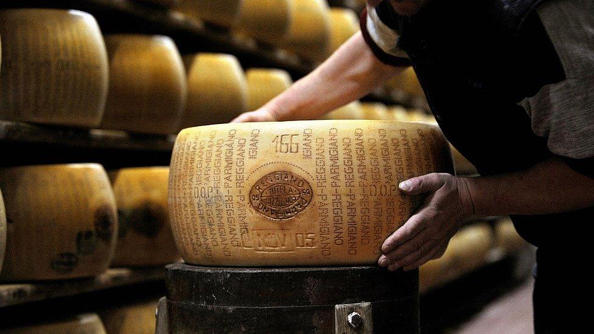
gripper opening for the oval casein seal seen at (x=280, y=194) (m): 0.1
